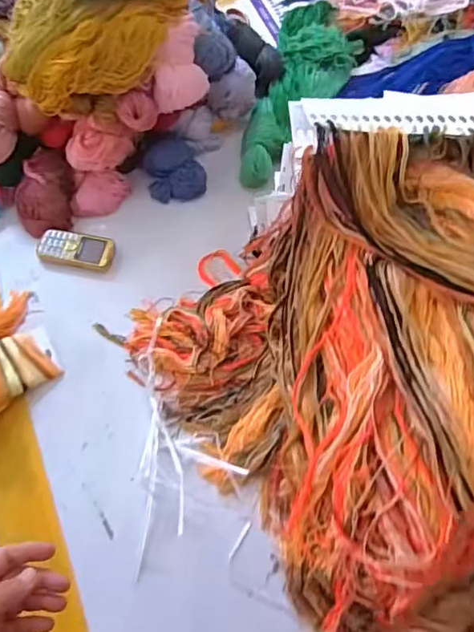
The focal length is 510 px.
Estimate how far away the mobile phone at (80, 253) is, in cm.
82.1
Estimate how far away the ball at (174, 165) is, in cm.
86.7
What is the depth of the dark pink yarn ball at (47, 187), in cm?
84.7
